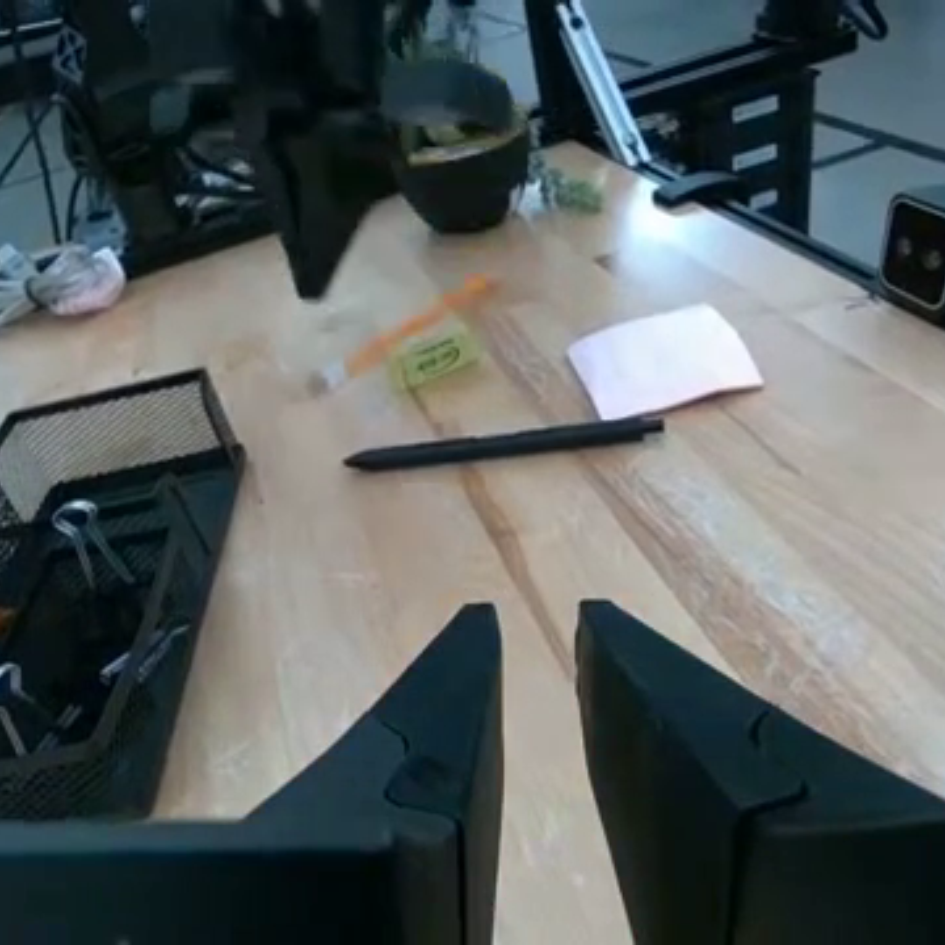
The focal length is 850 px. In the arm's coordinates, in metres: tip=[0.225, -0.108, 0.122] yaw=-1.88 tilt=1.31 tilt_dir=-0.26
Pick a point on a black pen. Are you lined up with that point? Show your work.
Black pen: pixel (610, 431)
Spot straight below the gripper: below the image
Gap right in the image ≈ 0.036 m
Gap up in the image ≈ 0.236 m
Image right, in the arm's axes = (cos(yaw), sin(yaw)) = (cos(-1.88), sin(-1.88)) = (-0.304, -0.953)
Image up, in the arm's axes = (-sin(yaw), cos(yaw)) = (0.953, -0.304)
Move = gap right × image right + gap up × image up = 0.036 × (-0.304, -0.953) + 0.236 × (0.953, -0.304) = (0.214, -0.106) m
Goal = tip + move = (0.225, -0.108) + (0.214, -0.106) = (0.439, -0.214) m
Length of the move = √(0.214² + (-0.106)²) = 0.239 m
Lined up (within 0.02 m)? 0.239 ≥ 0.02, so no
